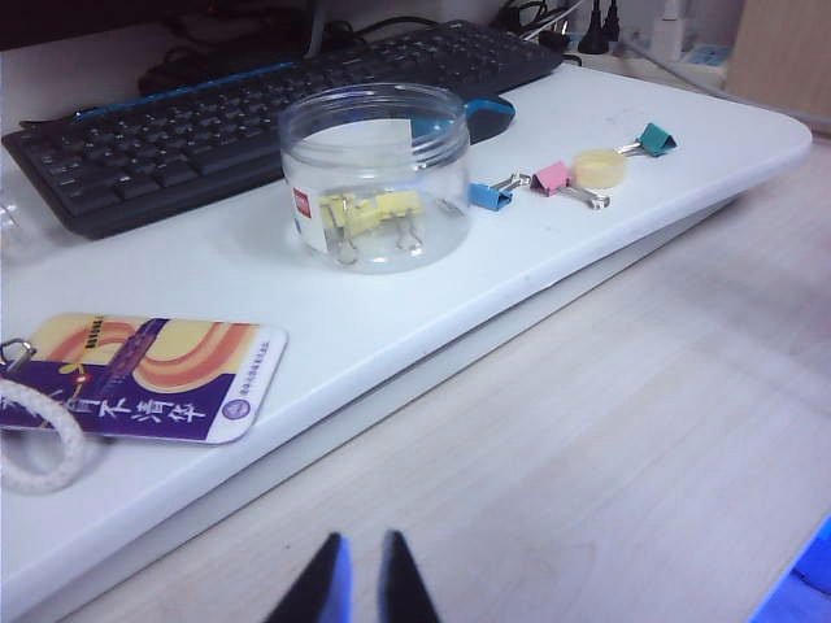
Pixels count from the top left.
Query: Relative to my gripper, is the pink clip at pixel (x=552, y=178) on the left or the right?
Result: right
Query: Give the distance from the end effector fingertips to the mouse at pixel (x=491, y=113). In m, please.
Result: 0.39 m
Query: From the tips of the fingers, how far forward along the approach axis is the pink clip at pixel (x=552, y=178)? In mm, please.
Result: 300 mm
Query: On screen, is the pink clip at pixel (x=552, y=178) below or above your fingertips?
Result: above
